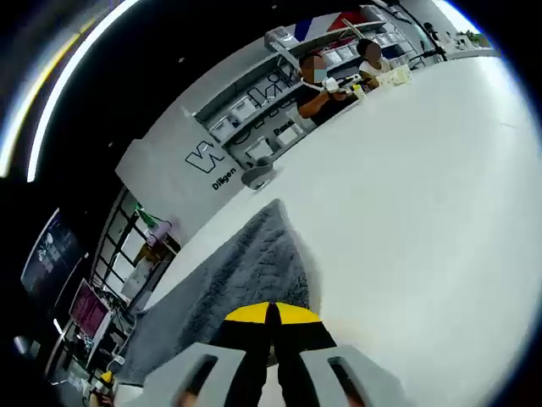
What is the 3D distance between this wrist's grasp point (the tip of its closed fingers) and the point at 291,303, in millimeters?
11

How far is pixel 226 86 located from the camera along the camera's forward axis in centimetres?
170.7

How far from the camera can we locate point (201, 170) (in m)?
2.567

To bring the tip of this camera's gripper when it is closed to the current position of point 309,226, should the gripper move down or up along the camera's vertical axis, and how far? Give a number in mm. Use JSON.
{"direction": "up", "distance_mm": 45}

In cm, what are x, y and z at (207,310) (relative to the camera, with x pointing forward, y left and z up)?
(20.4, 8.7, -12.2)

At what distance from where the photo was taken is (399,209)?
4.94 inches

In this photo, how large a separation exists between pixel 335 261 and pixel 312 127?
152.2 cm

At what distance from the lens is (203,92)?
213.7 centimetres

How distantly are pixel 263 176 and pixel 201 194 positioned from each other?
232.0cm

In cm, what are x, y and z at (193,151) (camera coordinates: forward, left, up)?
(244.9, 123.0, 104.7)

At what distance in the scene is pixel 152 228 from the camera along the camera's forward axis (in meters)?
2.172

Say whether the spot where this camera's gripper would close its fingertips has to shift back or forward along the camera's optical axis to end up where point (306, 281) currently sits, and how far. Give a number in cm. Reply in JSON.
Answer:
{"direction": "forward", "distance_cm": 2.1}

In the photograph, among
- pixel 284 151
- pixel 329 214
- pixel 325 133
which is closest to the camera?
pixel 329 214

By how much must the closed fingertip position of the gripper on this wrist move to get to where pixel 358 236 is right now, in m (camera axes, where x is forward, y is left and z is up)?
(0.015, -0.063, 0.039)

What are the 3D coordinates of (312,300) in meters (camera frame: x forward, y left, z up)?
(0.127, -0.031, -0.064)

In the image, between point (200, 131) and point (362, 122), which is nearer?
point (362, 122)

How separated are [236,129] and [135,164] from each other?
1.921m

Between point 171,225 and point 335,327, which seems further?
point 171,225

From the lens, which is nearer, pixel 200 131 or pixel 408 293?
pixel 408 293

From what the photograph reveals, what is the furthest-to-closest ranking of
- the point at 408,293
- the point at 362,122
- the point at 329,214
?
the point at 362,122, the point at 329,214, the point at 408,293

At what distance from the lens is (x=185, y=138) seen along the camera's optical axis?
2.356 meters

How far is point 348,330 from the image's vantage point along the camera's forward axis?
0.086m

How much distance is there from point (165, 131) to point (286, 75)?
2.117 m

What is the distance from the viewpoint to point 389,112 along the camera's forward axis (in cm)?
31.8

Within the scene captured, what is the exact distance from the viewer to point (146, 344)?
0.849ft

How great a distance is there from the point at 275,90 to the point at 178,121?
1605 millimetres

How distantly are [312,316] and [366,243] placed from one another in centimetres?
8.0
